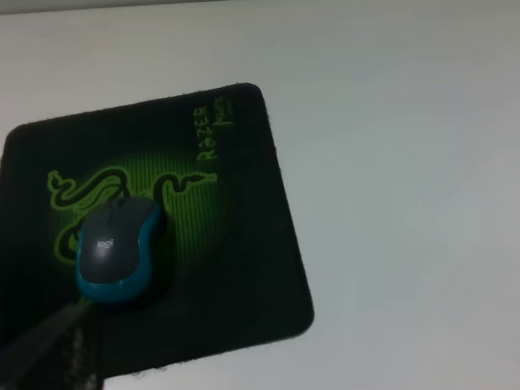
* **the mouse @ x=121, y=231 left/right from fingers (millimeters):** 127 left
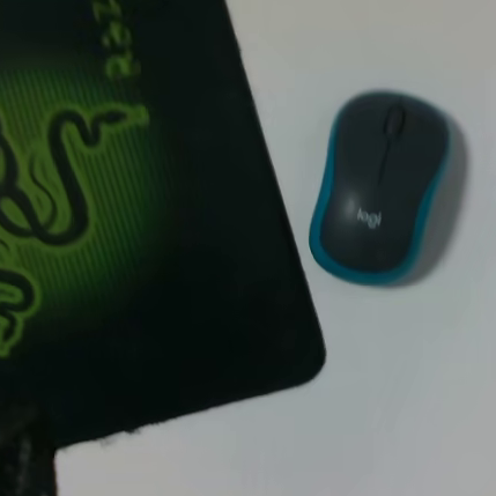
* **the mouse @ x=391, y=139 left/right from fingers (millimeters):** 42 right
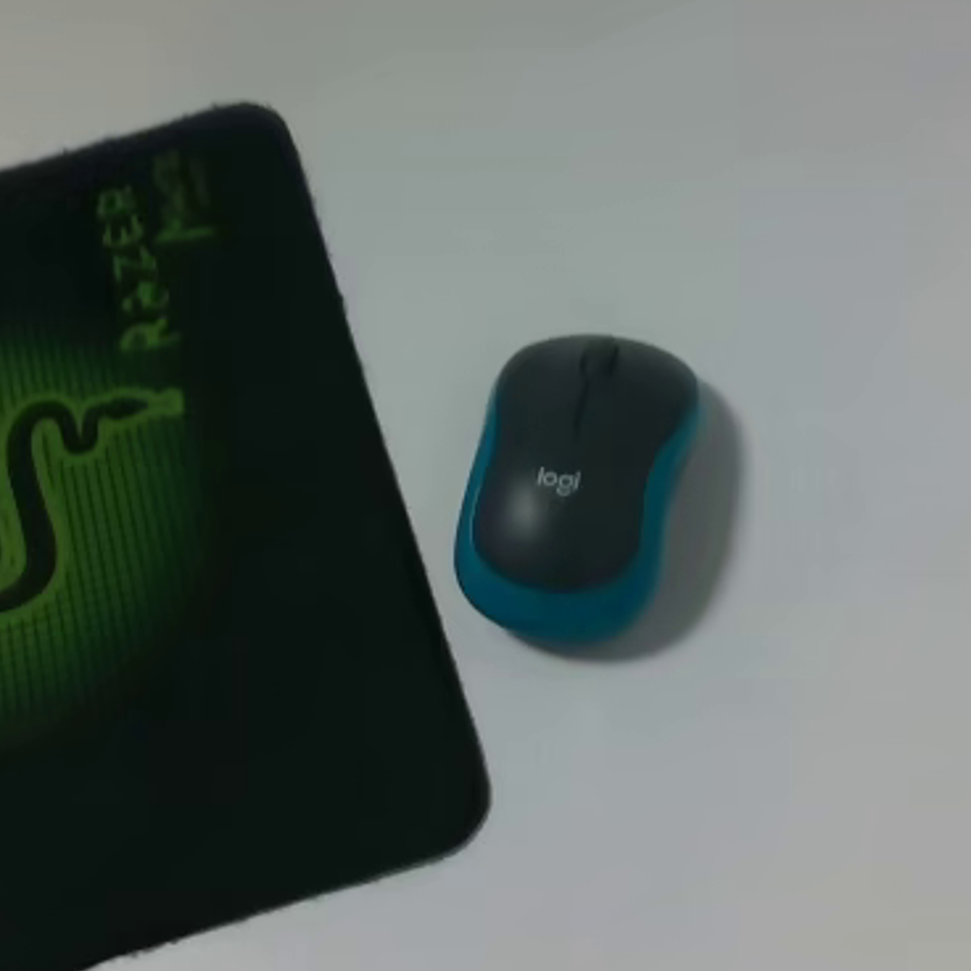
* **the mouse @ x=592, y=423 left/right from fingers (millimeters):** 47 right
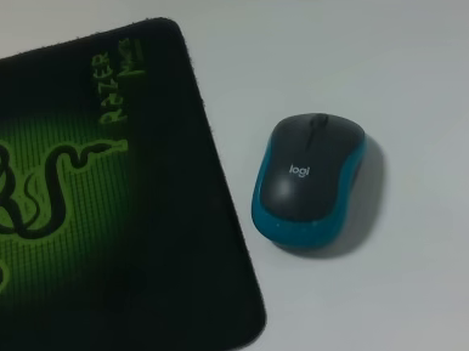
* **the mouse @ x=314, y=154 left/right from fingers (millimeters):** 36 right
